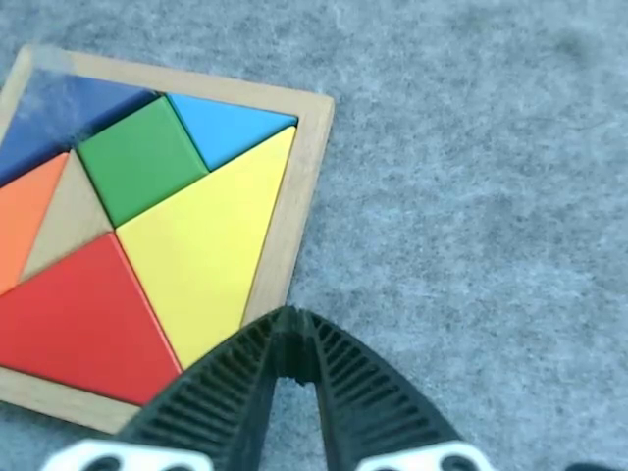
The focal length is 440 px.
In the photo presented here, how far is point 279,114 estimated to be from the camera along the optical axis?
15.0 centimetres

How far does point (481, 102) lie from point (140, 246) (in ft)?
0.404

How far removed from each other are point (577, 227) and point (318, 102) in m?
0.093

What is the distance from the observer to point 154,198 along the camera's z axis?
0.144 metres

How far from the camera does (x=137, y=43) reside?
168 millimetres

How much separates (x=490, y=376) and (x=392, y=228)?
0.054 meters

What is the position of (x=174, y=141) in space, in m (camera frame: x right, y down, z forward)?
(-0.051, -0.031, 0.148)

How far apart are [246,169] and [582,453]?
0.132 m

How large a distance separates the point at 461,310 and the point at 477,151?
0.175 ft

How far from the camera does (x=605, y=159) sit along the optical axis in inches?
5.72

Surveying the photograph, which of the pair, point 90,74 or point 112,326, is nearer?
point 112,326

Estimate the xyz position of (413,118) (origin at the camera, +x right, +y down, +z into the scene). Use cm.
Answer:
(3.0, -4.1, 15.3)

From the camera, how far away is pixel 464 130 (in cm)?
15.1

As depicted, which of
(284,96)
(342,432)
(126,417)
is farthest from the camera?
(284,96)

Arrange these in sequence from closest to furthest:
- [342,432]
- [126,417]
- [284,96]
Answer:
1. [342,432]
2. [126,417]
3. [284,96]

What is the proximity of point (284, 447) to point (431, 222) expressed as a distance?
0.083 meters

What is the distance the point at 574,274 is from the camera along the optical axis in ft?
0.453

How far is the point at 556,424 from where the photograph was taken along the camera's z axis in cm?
12.9

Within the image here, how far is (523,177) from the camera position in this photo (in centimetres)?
14.6

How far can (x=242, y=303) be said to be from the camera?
13.5 cm

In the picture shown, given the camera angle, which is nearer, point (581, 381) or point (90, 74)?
point (581, 381)

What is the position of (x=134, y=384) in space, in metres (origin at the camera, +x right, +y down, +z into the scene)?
(-0.056, 0.044, 0.131)
